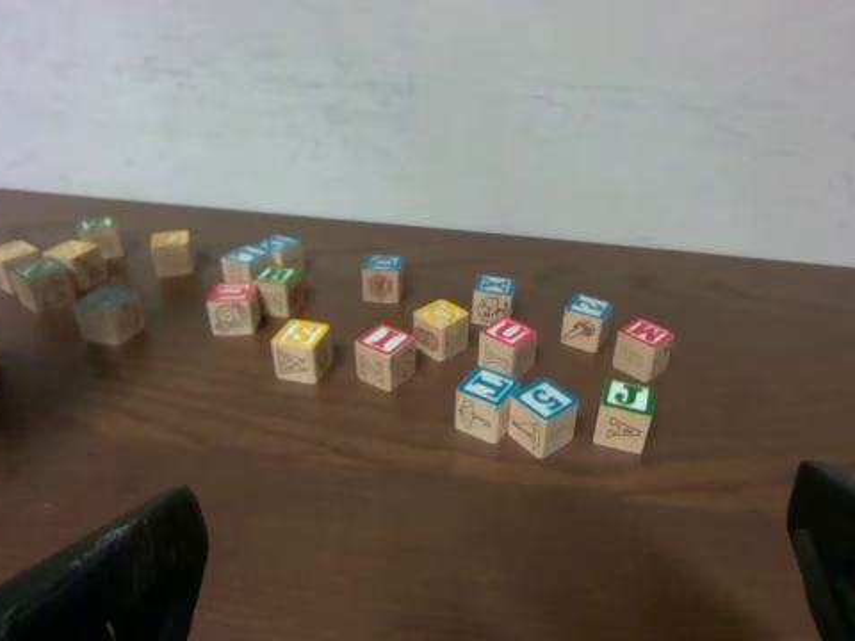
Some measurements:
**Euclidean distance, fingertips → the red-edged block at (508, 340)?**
29.8 cm

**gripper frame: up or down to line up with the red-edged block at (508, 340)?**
down

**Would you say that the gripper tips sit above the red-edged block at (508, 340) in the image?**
no

